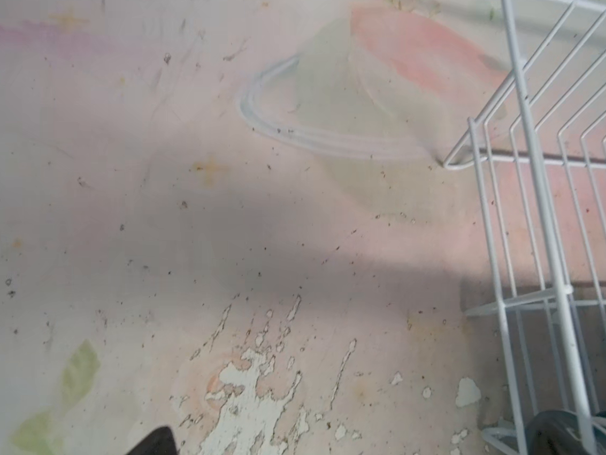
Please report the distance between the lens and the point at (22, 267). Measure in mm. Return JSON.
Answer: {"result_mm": 227}
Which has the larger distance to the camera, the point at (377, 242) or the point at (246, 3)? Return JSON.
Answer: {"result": "point at (246, 3)"}
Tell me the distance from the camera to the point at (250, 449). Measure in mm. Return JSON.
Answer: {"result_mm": 214}
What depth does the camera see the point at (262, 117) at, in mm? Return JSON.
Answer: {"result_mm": 274}
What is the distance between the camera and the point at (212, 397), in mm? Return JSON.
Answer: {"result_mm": 219}
